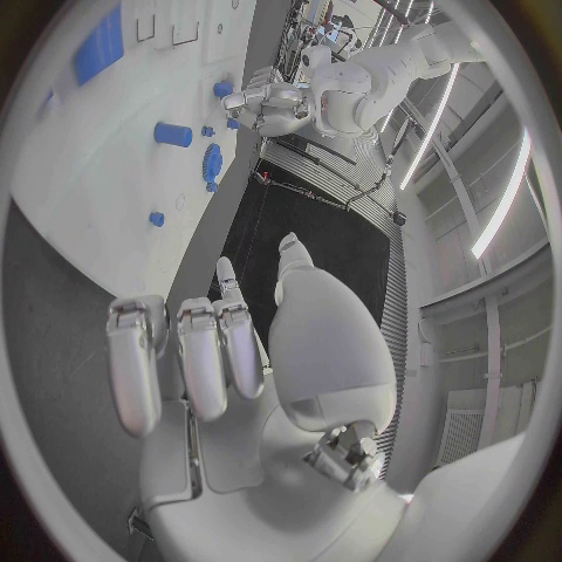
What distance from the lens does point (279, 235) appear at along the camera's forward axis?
3.339 ft

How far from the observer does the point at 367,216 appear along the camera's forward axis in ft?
4.20

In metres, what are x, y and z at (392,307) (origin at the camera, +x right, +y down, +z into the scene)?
(1.076, 0.195, 1.222)

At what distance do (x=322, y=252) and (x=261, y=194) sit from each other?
1.751 feet

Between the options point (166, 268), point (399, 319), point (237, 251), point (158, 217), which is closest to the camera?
point (158, 217)

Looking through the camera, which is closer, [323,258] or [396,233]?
[323,258]

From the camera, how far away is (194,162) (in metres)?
0.21

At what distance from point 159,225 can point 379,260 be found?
1.46 m

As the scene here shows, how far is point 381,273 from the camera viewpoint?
1.16 m

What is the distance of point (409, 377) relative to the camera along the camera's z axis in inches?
47.38

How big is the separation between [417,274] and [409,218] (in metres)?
0.79

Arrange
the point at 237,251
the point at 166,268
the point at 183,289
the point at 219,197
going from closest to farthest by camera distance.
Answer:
the point at 166,268 < the point at 183,289 < the point at 219,197 < the point at 237,251

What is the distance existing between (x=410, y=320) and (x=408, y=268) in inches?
20.36

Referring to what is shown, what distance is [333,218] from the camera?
1130 millimetres

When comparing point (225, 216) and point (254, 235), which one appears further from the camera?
point (254, 235)

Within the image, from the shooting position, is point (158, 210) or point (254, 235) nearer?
point (158, 210)

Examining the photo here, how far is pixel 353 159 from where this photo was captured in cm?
59.5

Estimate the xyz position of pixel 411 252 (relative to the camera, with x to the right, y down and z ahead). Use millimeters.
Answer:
(1819, -311, 1655)

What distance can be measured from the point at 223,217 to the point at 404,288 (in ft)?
5.71

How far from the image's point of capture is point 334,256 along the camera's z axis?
107.6 centimetres

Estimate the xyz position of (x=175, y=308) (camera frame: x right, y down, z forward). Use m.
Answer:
(-0.220, 0.048, 0.299)

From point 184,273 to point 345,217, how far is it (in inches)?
47.61

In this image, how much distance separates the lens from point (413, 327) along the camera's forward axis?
1.37 meters
